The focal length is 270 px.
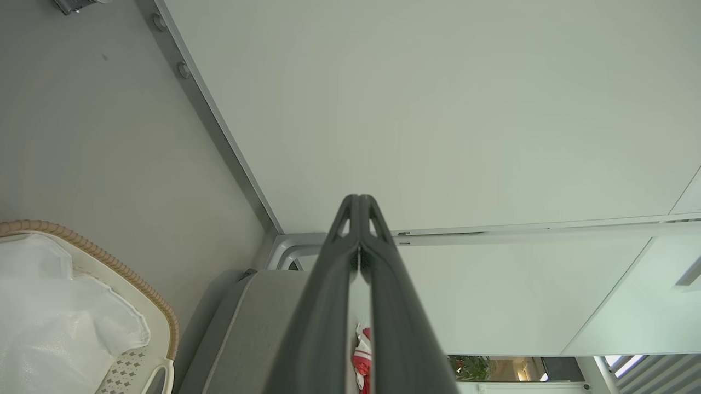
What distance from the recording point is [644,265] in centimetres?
79.6

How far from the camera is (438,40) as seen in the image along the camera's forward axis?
534 mm

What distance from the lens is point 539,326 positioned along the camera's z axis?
3.571 ft

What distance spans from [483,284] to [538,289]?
0.650 ft

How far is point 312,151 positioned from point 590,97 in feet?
2.155

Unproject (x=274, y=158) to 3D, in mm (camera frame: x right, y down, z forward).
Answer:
(-214, -140, 739)

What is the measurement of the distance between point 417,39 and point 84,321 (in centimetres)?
74.2

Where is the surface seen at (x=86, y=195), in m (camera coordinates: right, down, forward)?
(-0.466, -0.023, 0.445)

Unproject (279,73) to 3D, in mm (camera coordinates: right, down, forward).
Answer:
(-165, -310, 602)

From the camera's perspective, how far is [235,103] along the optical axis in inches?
25.71

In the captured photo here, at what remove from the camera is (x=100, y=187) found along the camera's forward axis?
0.471 m

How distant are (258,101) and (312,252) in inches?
20.62

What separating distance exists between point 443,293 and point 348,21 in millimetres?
928

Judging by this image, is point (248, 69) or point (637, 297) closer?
point (248, 69)

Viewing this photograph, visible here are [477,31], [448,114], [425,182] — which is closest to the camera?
[477,31]

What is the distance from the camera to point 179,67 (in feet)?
2.022

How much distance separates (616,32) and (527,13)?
18.8cm

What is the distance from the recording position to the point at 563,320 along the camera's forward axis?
1053 mm

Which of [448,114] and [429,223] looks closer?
[448,114]

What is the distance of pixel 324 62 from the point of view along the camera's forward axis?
57.9cm

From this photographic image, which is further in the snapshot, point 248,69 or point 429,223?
point 429,223

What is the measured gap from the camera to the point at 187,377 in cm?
59.3

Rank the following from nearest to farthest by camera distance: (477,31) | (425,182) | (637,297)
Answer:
(477,31)
(425,182)
(637,297)
